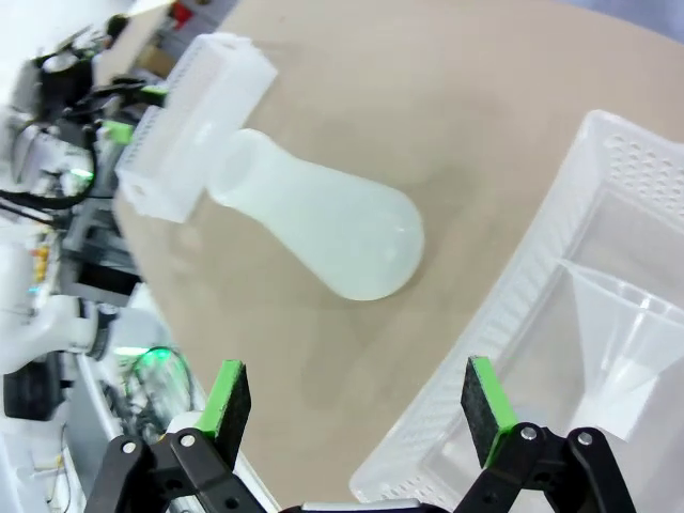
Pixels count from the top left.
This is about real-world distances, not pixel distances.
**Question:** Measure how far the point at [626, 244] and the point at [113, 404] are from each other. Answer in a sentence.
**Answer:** The point at [626, 244] and the point at [113, 404] are 100.8 centimeters apart.

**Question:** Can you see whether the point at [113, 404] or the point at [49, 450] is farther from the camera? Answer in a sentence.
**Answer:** In terms of distance to the camera, between the point at [113, 404] and the point at [49, 450] the larger belongs to the point at [49, 450].

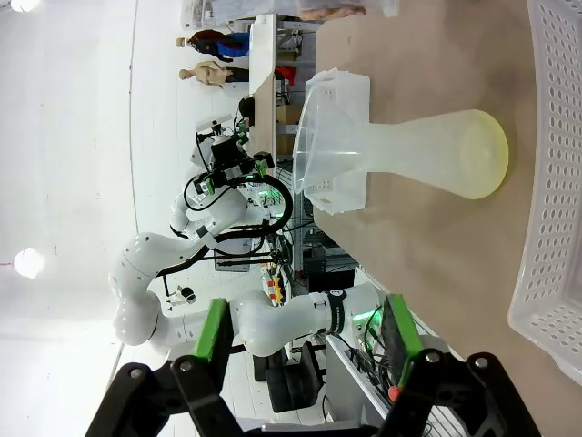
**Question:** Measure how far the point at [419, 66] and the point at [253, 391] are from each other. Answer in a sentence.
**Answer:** The point at [419, 66] and the point at [253, 391] are 323.8 centimeters apart.

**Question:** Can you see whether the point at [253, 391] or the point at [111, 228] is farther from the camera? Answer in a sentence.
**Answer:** In terms of distance to the camera, between the point at [253, 391] and the point at [111, 228] the larger belongs to the point at [111, 228].

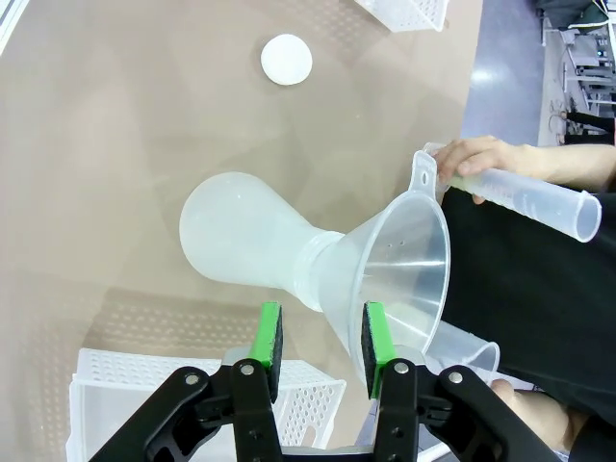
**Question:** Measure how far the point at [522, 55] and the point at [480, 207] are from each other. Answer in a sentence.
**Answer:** The point at [522, 55] and the point at [480, 207] are 287.8 centimeters apart.

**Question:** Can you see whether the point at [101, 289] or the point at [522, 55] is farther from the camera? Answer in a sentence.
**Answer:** In terms of distance to the camera, between the point at [101, 289] and the point at [522, 55] the larger belongs to the point at [522, 55].

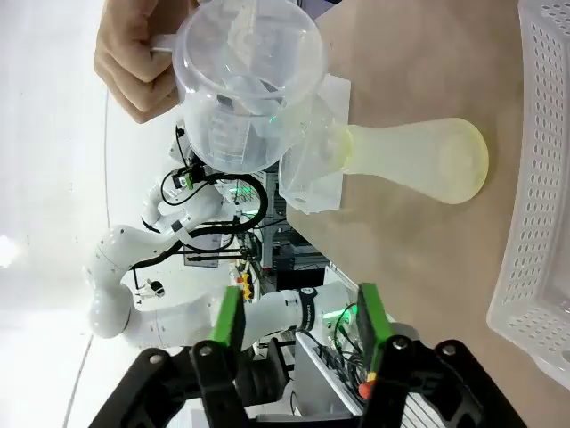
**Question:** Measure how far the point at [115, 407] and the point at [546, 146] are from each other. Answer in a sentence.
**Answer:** The point at [115, 407] and the point at [546, 146] are 31.4 centimeters apart.

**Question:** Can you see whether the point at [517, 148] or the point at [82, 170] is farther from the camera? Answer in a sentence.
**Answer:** In terms of distance to the camera, between the point at [517, 148] and the point at [82, 170] the larger belongs to the point at [82, 170].

